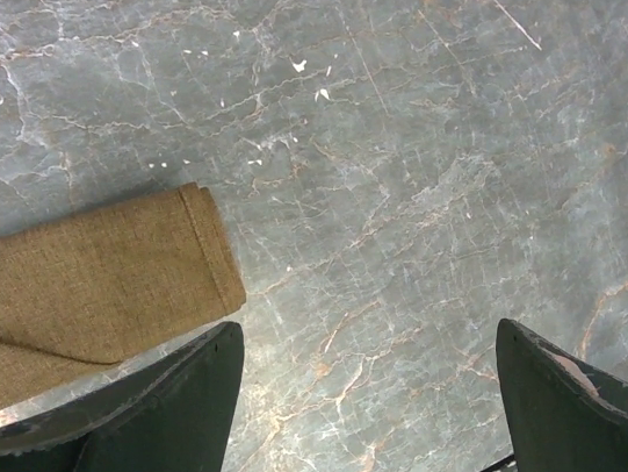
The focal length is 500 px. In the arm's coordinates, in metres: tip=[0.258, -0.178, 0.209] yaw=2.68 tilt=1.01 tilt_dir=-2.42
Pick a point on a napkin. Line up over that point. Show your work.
Napkin: pixel (49, 290)
Going straight down, the gripper lands at: (219, 304)
Offset right in the picture ≈ -0.087 m
Offset up in the picture ≈ 0.010 m
Picture right, in the arm's axes = (cos(yaw), sin(yaw)) = (cos(2.68), sin(2.68)) = (-0.895, 0.445)
Picture up, in the arm's axes = (-sin(yaw), cos(yaw)) = (-0.445, -0.895)
Move = offset right × picture right + offset up × picture up = -0.087 × (-0.895, 0.445) + 0.010 × (-0.445, -0.895) = (0.073, -0.048) m
Target = tip + move = (0.258, -0.178) + (0.073, -0.048) = (0.331, -0.226) m
Distance to move = √(0.073² + (-0.048)²) = 0.087 m
Already lined up (within 0.02 m)? 0.087 ≥ 0.02, so no
